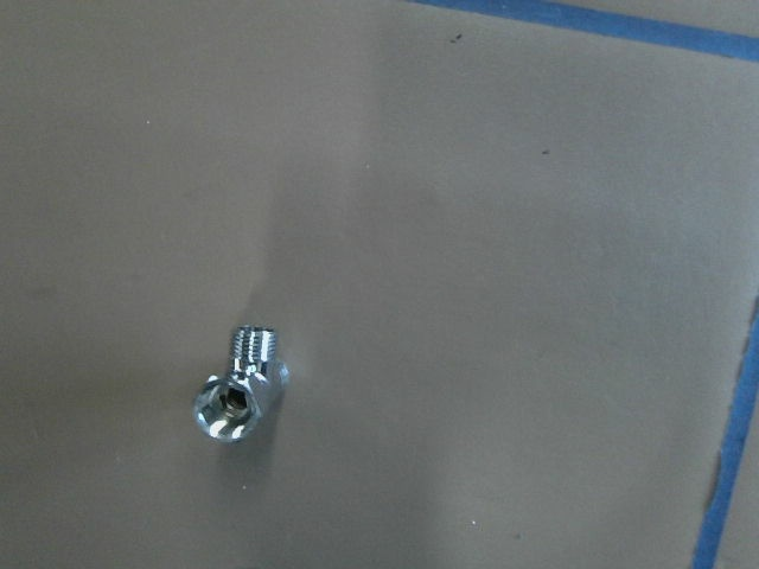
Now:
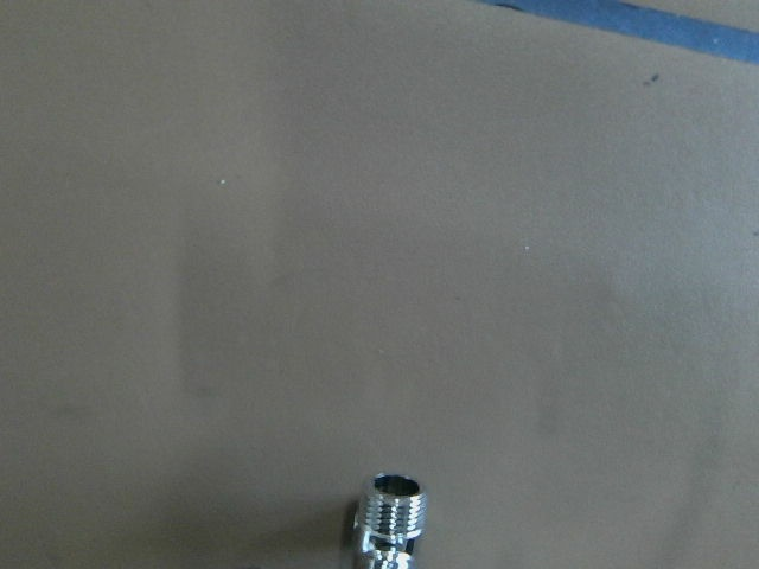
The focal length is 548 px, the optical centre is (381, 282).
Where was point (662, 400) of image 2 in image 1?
[476, 281]
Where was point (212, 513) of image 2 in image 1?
[142, 369]
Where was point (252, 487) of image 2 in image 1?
[170, 349]
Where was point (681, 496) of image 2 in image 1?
[495, 357]
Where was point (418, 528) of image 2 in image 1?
[269, 355]
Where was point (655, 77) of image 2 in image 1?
[459, 36]
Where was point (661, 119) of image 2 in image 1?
[464, 66]
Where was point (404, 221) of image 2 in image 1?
[277, 147]
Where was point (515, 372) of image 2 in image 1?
[362, 260]
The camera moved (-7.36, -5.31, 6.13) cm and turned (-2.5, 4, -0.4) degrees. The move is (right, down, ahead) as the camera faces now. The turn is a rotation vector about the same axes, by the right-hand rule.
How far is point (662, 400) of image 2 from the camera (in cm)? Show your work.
Same point in image 1: (476, 281)
Lens distortion: small
With the camera's turn undone = (476, 281) rotated by (2.5, -4, 0.4) degrees = (437, 258)
Shift in x = 437 - 662 = -225 px
Pixels from centre = 437 - 381 = 56 px
Depth = (focal length · move right - pixels from centre · move ahead) / shift = (548 · (-7.36) - 56 · 6.13) / (-225) = (-4033.28 - 343.28) / (-225) = -4376.56 / (-225) = 19.5 cm
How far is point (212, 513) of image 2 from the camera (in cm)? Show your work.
Same point in image 1: (142, 369)
Lens distortion: small
With the camera's turn undone = (142, 369) rotated by (2.5, -4, 0.4) degrees = (96, 345)
Shift in y = 345 - 513 = -168 px
Pixels from centre = 345 - 282 = 63 px
Depth = (focal length · move down - pixels from centre · move ahead) / shift = (548 · (-5.31) - 63 · 6.13) / (-168) = (-2909.88 - 386.19) / (-168) = -3296.07 / (-168) = 19.6 cm
